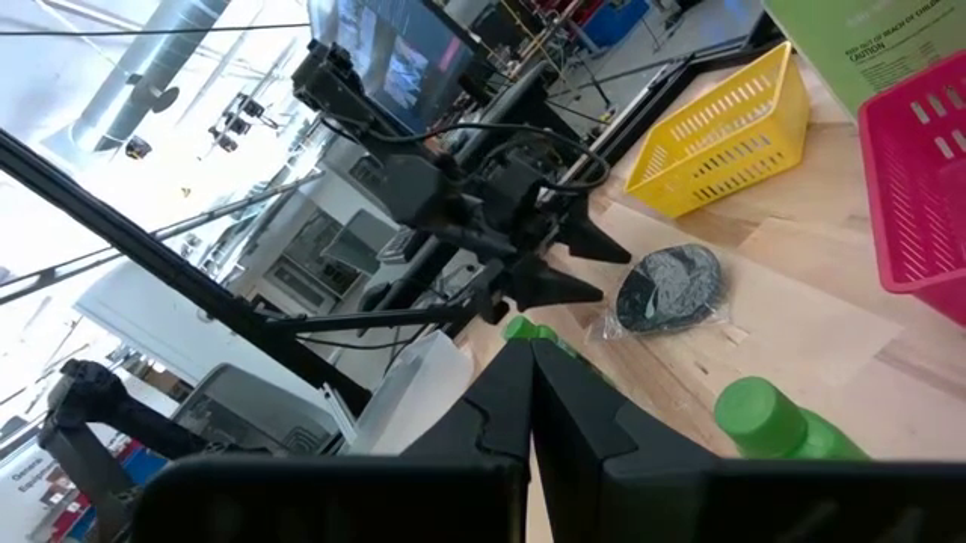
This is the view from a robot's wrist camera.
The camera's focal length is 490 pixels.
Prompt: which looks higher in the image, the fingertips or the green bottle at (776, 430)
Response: The fingertips.

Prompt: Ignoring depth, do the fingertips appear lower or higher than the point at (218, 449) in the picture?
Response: Higher.

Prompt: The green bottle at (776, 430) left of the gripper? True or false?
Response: False.

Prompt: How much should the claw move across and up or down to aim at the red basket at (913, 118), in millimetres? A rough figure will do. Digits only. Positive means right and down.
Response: [228, -42]

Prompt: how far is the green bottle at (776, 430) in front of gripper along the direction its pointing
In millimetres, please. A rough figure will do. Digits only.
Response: 30

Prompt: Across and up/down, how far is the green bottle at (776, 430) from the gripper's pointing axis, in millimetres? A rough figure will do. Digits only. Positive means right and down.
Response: [81, 44]

